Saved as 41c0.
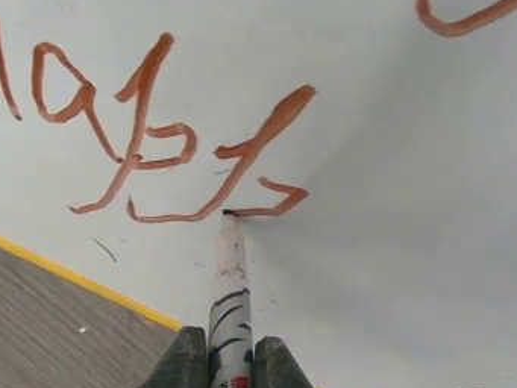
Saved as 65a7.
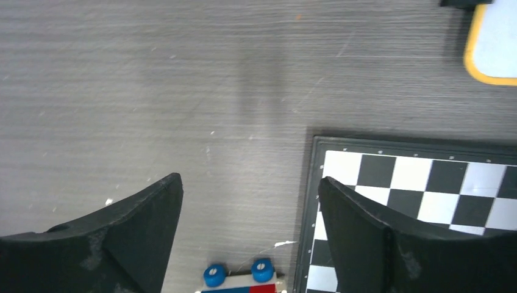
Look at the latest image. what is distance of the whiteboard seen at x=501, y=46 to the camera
223 millimeters

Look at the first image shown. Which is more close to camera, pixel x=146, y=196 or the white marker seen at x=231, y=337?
the white marker seen at x=231, y=337

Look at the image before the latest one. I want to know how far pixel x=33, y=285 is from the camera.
277 millimeters

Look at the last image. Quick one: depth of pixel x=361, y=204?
99 millimeters

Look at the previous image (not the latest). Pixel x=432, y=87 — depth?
140 millimeters

